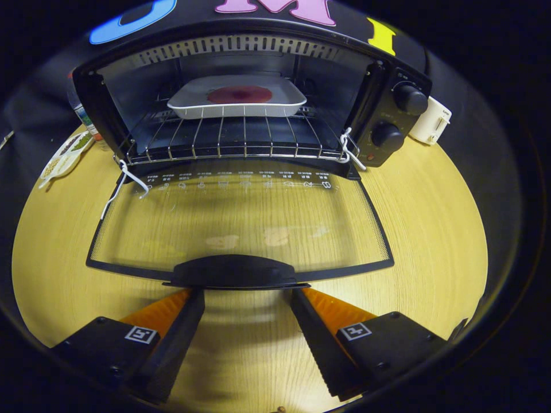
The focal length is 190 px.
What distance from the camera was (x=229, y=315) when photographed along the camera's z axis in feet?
0.402

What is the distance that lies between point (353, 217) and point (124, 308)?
10.49 inches

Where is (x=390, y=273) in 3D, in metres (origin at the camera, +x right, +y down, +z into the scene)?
(0.126, 0.079, 0.156)

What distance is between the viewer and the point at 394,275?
6.09 inches

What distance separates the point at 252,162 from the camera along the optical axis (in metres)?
0.239

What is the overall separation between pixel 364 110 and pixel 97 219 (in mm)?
355

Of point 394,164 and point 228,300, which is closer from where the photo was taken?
point 228,300

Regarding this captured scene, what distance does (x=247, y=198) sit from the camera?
0.198 m

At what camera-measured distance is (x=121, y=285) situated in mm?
115

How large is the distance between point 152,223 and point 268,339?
17.4 centimetres

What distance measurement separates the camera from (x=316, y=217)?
192mm

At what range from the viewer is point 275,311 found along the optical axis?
0.130 meters

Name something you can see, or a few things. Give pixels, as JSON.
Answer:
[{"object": "toaster oven", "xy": [243, 103]}, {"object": "wooden desk", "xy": [421, 229]}, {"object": "handle", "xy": [235, 271]}, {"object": "bottle", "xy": [78, 112]}]

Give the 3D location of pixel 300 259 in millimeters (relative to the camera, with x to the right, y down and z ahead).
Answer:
(24, 54, 160)

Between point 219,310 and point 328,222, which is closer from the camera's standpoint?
point 219,310

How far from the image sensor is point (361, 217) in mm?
198

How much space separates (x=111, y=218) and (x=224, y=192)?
0.153 metres

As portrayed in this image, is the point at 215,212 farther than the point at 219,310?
Yes
